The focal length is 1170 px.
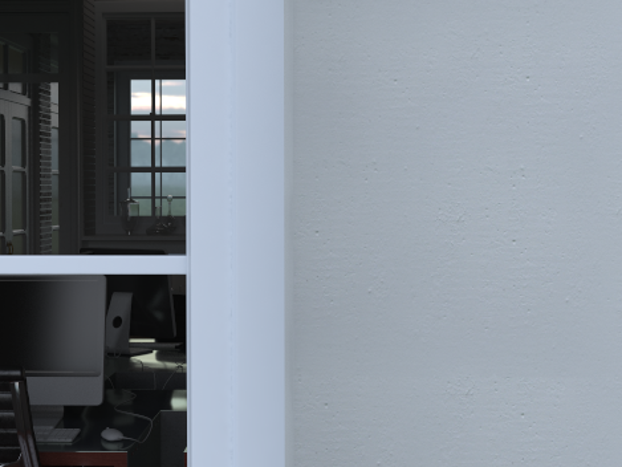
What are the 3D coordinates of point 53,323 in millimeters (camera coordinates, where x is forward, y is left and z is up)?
(3775, 828, -288)

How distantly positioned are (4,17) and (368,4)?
233 inches

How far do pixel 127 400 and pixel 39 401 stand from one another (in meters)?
0.54

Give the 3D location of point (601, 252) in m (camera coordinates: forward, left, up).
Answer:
(1.51, -0.37, -0.02)

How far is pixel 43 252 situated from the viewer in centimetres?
861

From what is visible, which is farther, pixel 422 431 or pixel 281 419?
pixel 422 431

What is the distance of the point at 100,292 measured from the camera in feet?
12.4

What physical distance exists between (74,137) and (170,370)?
255 centimetres

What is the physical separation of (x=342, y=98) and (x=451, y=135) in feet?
0.49

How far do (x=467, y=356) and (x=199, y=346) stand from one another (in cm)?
36

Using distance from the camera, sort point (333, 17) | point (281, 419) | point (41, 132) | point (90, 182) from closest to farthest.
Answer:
1. point (281, 419)
2. point (333, 17)
3. point (90, 182)
4. point (41, 132)

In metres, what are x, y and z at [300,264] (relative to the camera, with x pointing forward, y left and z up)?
(1.52, 0.01, -0.04)

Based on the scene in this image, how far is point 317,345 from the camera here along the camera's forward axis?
60.1 inches

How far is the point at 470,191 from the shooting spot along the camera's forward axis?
4.97ft

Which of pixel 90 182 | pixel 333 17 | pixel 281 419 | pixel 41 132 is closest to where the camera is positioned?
pixel 281 419

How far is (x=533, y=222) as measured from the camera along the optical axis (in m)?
1.51

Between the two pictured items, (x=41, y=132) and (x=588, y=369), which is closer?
(x=588, y=369)

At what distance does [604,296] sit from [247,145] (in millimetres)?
506

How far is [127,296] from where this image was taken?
17.7ft

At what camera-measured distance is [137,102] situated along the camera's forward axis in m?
7.37

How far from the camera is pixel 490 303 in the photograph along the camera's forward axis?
152 cm

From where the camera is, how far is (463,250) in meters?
1.52
